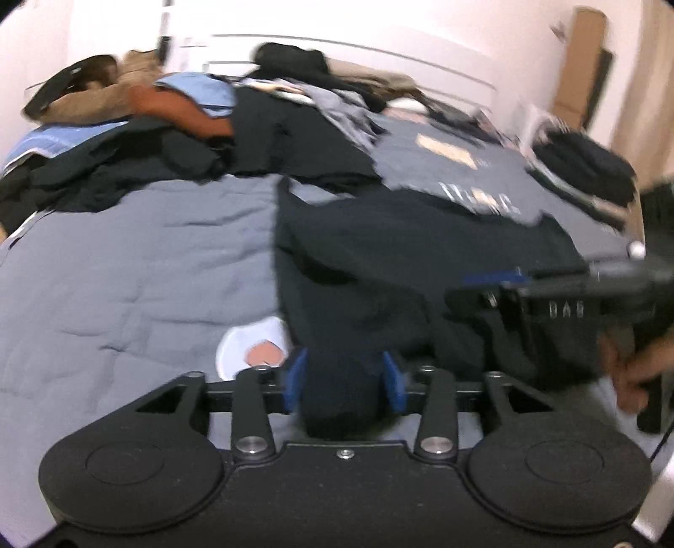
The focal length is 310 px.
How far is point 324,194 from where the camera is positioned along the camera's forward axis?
45.1 cm

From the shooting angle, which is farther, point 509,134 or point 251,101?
point 509,134

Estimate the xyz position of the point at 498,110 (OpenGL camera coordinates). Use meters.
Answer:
(1.039, 1.148, -1.752)

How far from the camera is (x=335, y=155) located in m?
0.505

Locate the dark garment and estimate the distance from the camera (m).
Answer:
[400, 261], 0.301 m

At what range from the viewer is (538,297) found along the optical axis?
6.16 inches

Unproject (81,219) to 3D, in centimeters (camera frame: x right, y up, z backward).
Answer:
(-34.9, 7.8, -30.1)

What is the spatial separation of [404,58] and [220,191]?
164.4 cm

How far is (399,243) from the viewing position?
326 millimetres

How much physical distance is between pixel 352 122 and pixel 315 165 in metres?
0.271

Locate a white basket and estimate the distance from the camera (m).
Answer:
(531, 126), 1.560 m

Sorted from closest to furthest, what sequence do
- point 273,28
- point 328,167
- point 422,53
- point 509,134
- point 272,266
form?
point 272,266
point 328,167
point 273,28
point 422,53
point 509,134

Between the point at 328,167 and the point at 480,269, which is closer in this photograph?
the point at 480,269

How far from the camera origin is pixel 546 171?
34.51 inches

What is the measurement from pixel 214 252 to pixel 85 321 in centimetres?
14.9

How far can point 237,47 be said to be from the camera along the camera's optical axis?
4.281 ft

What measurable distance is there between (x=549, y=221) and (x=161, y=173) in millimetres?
629

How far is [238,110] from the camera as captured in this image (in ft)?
1.560

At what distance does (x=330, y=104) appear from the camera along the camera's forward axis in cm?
60.7
